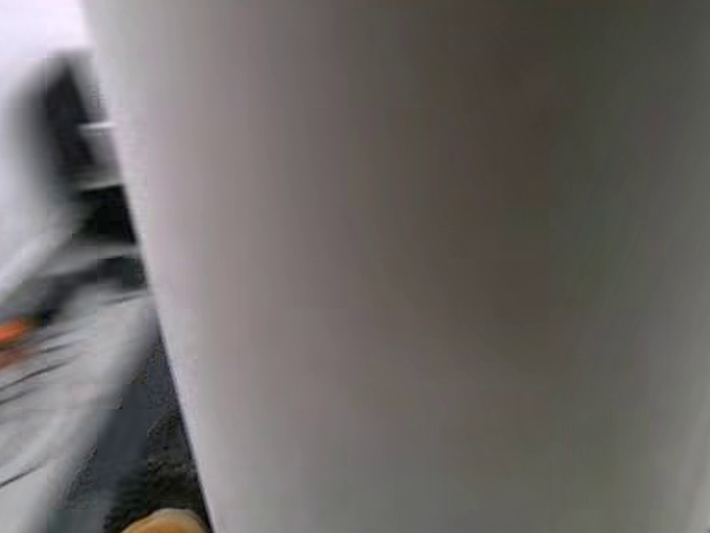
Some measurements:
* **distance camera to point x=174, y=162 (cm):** 4.5
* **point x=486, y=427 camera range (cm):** 4.7
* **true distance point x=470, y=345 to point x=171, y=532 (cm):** 3.9
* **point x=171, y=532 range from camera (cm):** 6.3
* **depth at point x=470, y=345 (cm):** 4.3
